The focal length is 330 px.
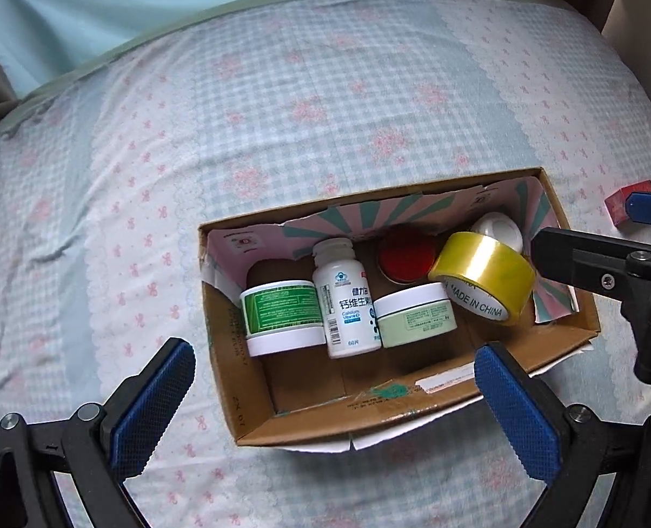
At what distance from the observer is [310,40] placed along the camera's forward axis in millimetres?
412

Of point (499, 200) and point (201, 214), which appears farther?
point (201, 214)

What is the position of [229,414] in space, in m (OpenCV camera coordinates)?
(-0.068, 0.107, 0.213)

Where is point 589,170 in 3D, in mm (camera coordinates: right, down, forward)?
(379, -131, 354)

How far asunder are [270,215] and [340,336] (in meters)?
0.115

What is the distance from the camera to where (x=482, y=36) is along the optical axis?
42.0 centimetres

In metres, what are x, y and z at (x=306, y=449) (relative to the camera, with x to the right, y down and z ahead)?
(-0.014, 0.132, 0.209)

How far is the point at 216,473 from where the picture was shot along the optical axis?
285 millimetres

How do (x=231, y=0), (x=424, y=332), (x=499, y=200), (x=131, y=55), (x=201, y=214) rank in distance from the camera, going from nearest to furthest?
1. (x=424, y=332)
2. (x=499, y=200)
3. (x=201, y=214)
4. (x=131, y=55)
5. (x=231, y=0)

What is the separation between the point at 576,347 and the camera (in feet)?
0.711

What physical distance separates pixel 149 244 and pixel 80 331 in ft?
0.487

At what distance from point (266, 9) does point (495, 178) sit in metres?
0.474

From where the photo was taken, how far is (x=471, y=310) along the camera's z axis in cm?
27.6

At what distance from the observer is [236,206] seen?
14.06 inches

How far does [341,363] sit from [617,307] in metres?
0.367

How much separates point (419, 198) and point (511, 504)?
13.84 inches

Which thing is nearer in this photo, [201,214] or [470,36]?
[201,214]

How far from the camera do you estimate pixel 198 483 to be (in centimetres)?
28.2

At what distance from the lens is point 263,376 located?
11.60 inches

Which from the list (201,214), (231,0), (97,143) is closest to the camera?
(201,214)

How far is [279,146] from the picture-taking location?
0.373 m

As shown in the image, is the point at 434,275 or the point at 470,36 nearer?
the point at 434,275

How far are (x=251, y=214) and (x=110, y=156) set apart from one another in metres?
0.307
